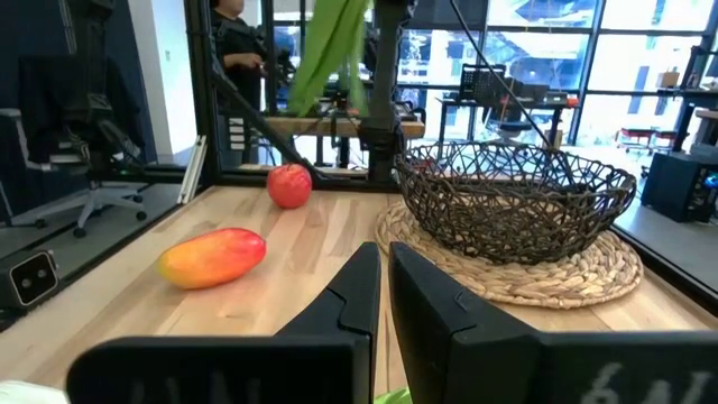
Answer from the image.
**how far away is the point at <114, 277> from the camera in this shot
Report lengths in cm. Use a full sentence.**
The point at <114, 277> lies at roughly 42.0 centimetres from the camera.

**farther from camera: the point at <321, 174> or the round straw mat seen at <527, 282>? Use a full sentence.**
Between the point at <321, 174> and the round straw mat seen at <527, 282>, the more distant from the lens is the point at <321, 174>.

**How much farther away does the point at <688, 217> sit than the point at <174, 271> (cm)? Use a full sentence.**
Behind the point at <174, 271>, at a greater camera distance, sits the point at <688, 217>, by 242.6 centimetres.

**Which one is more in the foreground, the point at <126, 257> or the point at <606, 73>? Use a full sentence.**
From the camera's viewpoint, the closer of the point at <126, 257> and the point at <606, 73> is the point at <126, 257>.

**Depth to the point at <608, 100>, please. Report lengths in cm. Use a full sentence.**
The point at <608, 100> has a depth from the camera of 390.7 centimetres.

